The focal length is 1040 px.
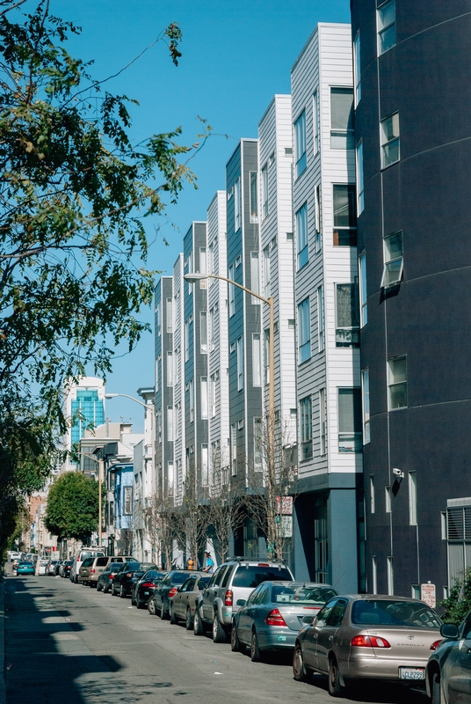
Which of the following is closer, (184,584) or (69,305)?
(69,305)

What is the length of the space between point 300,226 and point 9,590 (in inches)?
1149

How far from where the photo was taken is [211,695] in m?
14.5

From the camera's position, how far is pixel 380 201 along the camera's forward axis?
28938mm

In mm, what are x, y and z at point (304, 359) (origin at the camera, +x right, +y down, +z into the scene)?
(2342, 254, 35406)

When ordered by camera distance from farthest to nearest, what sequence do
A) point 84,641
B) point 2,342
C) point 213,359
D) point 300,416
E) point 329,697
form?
point 213,359 > point 300,416 > point 84,641 > point 329,697 > point 2,342

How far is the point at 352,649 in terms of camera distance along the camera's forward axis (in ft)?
46.6

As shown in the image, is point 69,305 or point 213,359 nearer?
point 69,305

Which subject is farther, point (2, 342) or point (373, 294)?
point (373, 294)

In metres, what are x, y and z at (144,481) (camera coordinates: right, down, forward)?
(-6.92, 9.86, 79.38)

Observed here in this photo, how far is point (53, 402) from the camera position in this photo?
38.8 ft

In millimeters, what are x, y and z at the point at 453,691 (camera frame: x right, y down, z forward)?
(2295, 3560, 10961)

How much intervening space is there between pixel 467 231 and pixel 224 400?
2424 cm

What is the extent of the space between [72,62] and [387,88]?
20216 millimetres

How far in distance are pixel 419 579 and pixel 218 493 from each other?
2042 centimetres

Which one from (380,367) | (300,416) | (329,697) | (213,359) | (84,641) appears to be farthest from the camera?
(213,359)

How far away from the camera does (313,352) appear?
34219 mm

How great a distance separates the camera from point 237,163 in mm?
44312

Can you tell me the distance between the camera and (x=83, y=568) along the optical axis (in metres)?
63.8

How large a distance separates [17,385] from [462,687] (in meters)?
7.16

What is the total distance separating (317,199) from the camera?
34.3m

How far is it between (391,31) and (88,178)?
20.7 metres

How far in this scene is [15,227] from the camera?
1141 cm
